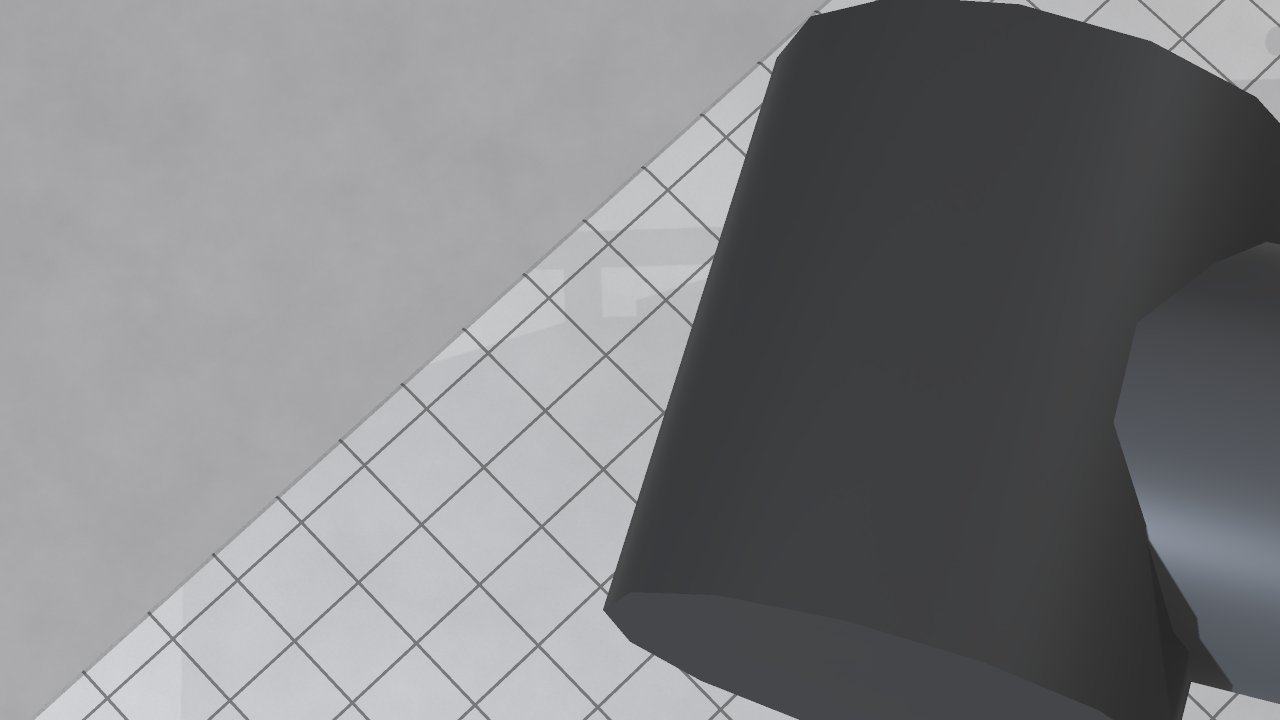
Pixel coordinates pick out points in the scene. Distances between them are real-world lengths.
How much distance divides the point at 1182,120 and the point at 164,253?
1.32 metres

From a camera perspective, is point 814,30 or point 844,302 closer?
point 844,302

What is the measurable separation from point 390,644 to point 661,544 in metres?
0.58

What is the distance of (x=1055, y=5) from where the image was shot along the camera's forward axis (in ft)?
3.32

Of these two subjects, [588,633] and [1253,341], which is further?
[588,633]

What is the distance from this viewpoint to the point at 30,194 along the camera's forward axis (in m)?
1.65

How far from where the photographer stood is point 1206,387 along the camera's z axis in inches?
14.21

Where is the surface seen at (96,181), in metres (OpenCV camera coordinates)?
(-0.341, -0.112, 1.654)

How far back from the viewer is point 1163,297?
14.51 inches

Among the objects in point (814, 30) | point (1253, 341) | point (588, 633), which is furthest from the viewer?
point (588, 633)

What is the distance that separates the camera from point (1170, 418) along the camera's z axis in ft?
1.18

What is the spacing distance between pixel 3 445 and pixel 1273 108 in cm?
88.4

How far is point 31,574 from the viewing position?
1581 mm

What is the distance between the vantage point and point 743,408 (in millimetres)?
372

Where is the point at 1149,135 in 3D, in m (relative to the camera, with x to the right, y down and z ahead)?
(0.072, -0.032, 0.372)

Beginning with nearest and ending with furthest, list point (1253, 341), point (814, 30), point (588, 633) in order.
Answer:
point (1253, 341) → point (814, 30) → point (588, 633)

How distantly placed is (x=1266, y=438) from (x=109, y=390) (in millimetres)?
1322

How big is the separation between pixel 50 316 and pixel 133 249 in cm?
6.6

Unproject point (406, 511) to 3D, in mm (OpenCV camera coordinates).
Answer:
(-84, 55, 954)

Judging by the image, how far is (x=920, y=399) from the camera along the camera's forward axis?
0.36m

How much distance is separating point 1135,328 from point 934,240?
3.0 centimetres

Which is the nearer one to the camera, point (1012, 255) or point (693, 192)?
point (1012, 255)

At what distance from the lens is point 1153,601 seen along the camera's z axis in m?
0.36
